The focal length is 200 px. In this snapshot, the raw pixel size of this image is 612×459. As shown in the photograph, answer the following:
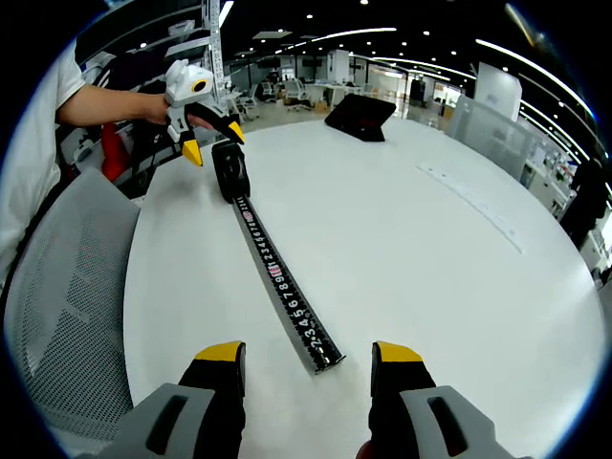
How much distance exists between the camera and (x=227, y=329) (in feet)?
0.527

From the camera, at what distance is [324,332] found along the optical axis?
0.150 m

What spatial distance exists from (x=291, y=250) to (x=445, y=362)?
0.201m

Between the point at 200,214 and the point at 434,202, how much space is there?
0.374 meters

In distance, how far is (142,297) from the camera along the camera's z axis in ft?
0.569

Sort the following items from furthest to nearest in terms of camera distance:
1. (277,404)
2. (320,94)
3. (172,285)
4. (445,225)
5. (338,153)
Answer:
(320,94), (338,153), (445,225), (172,285), (277,404)

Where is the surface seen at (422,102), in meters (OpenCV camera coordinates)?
(3.146, -3.882, 3.953)

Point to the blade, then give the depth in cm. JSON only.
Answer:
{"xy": [277, 277], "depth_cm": 19.0}

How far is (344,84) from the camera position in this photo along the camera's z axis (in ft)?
12.856

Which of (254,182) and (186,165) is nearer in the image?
(254,182)

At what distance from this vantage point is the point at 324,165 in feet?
1.183

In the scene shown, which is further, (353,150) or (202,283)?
(353,150)

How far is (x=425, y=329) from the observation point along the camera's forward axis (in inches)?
6.12

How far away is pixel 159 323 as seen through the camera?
0.156 metres

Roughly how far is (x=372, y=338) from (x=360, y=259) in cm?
8.6

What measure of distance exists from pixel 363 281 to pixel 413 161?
35.4 centimetres

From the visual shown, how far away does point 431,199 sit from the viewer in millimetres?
291

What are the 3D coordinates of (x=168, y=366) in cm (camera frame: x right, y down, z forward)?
(-13.0, 11.5, 12.8)
